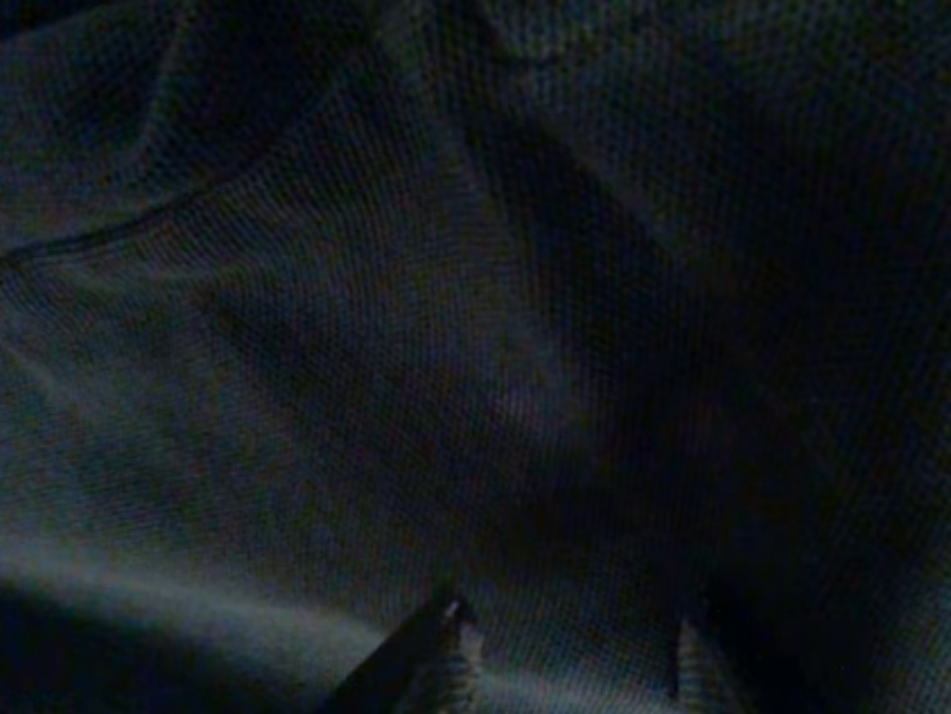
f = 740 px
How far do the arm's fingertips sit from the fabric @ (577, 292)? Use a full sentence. The Euclidean distance from the gripper fingertips to the fabric is 5.3 cm.
